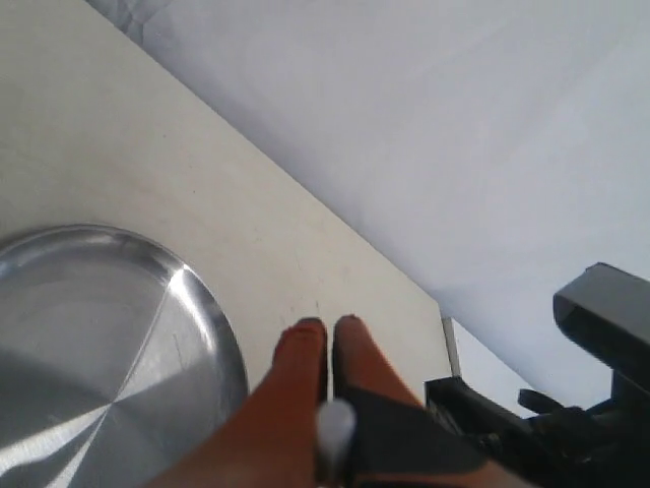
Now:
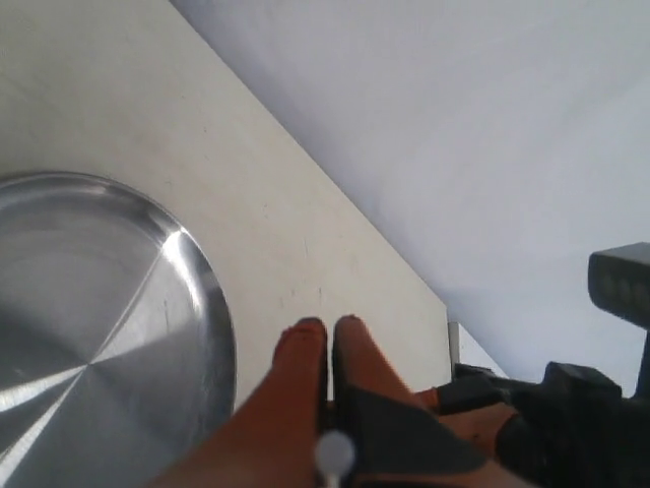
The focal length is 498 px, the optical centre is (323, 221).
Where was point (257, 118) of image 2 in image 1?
[238, 148]
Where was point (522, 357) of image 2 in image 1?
[517, 343]
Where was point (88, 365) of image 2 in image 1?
[112, 404]
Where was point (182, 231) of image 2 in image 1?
[183, 267]
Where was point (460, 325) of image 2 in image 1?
[454, 320]
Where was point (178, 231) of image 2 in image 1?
[180, 267]
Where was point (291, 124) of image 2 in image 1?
[270, 149]
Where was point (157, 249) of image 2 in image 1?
[163, 287]
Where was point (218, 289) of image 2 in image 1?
[222, 316]
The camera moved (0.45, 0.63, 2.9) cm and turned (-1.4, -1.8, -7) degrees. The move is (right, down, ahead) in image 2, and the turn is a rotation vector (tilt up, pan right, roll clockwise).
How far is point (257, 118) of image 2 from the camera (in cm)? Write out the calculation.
Same point in image 1: (238, 148)
Lens distortion: small
Without the rotation = (238, 148) rotated by (1.4, 1.8, 7) degrees = (264, 127)
Parallax in y = 127 - 118 = 9 px, too small to triangulate
Estimated depth: about 60.5 cm
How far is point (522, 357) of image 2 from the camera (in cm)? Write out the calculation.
Same point in image 1: (517, 343)
Lens distortion: small
Without the rotation = (517, 343) rotated by (1.4, 1.8, 7) degrees = (518, 355)
Parallax in x = 518 - 522 = -4 px, too small to triangulate
Estimated depth: about 110.0 cm
